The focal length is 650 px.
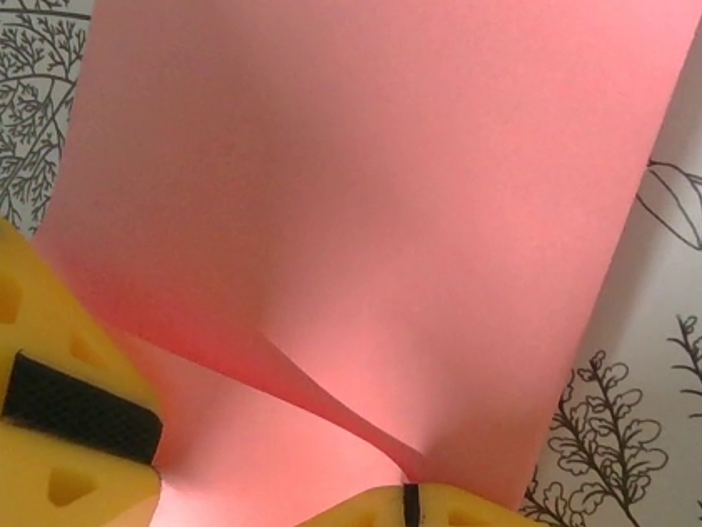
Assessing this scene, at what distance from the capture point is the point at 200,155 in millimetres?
106

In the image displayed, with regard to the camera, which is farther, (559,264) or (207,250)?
(207,250)

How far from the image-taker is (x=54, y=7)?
4.77 inches

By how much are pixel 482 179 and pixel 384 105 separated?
1.8 centimetres

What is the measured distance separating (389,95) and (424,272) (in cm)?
2.5

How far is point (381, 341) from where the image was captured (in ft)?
0.308

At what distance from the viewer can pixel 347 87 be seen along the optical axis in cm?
9.4

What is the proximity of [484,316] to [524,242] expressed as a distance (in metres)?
0.011

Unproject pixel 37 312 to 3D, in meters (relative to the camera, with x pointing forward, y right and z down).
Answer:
(0.089, -0.041, 0.006)

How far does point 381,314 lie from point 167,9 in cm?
6.1

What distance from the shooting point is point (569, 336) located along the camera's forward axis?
0.271ft

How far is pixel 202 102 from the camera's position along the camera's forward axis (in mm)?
106

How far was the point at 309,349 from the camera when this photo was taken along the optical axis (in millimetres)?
99

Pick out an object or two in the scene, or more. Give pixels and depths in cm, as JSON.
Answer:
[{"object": "salmon-pink paper", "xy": [399, 140], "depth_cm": 9.1}]

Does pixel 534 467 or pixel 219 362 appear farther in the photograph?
pixel 219 362

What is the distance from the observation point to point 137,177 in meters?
0.112

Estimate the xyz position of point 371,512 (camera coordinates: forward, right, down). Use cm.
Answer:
(8.1, 0.3, 3.1)
